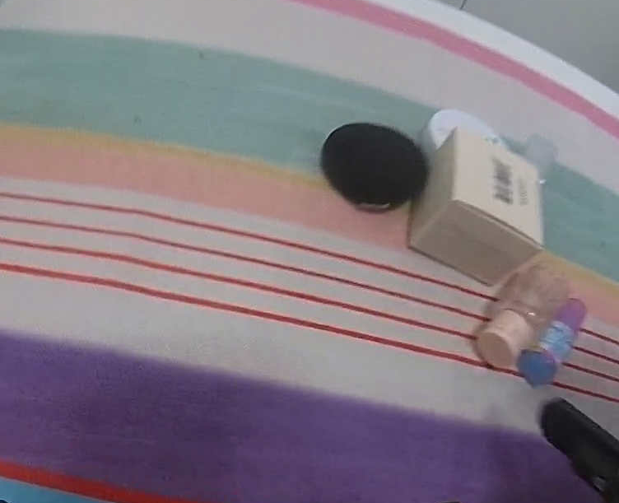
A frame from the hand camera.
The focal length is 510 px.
[request] checking depth order, the black round disc at (374, 169) or the striped cloth at (142, 337) nearer the camera? Tell me briefly.
[reply] The nearer one is the striped cloth.
[request] Looking at this photo, would you say the point at (332, 139) is nearer to the camera than the point at (456, 70)?
[reply] Yes.
[request] Give me the range from the camera to the point at (352, 245). Roughly is fine. Tell me briefly.
[reply] 9 inches, roughly.
[request] Is the point at (354, 490) nearer to the camera than the point at (346, 330), or the other way round? Tell me briefly.
[reply] The point at (354, 490).
[request] Depth check: which is nearer the camera, the point at (551, 256) or the point at (500, 495)? Tell me briefly.
[reply] The point at (500, 495), by the look of it.
[request] The black round disc at (374, 169) is how far from the striped cloth at (142, 337)? Roughly is fine. Tell me briefly.
[reply] Around 6 inches.
